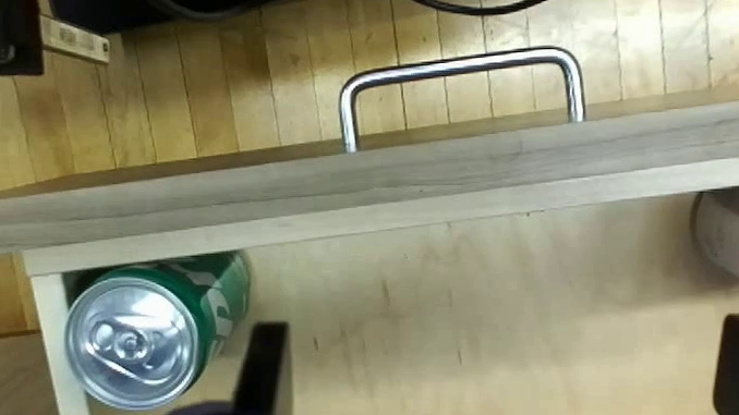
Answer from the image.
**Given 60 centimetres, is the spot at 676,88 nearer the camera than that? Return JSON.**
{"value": false}

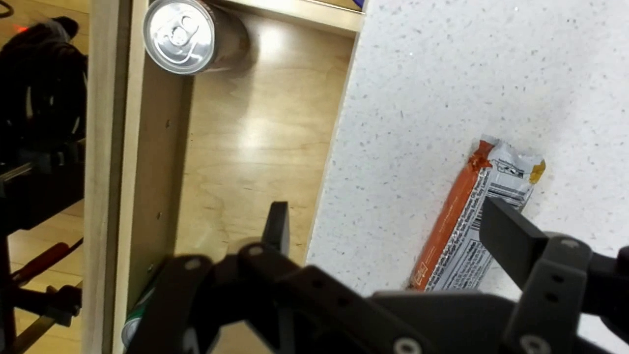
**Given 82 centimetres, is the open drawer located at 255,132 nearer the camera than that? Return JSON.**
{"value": true}

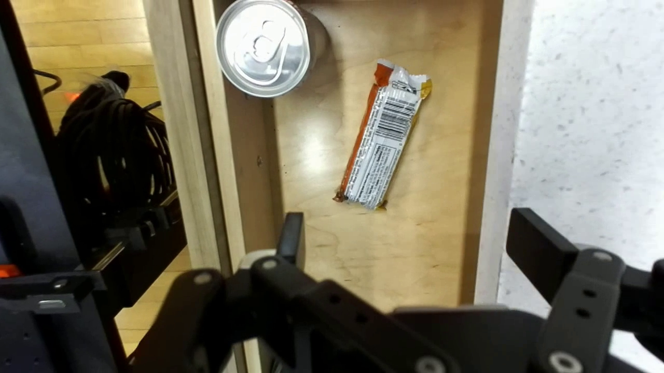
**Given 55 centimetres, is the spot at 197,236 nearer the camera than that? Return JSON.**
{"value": true}

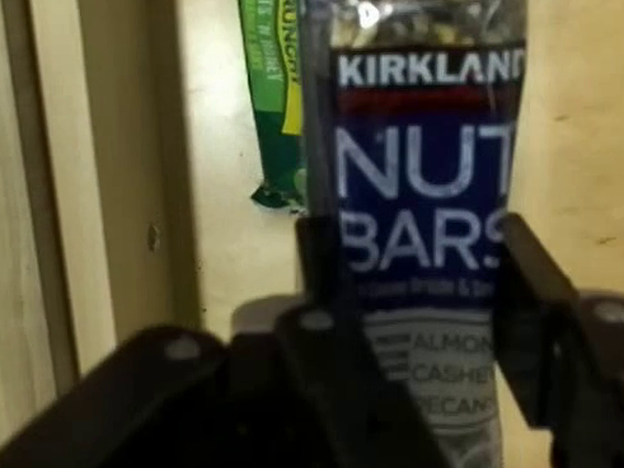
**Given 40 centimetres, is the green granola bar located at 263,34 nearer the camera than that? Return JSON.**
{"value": true}

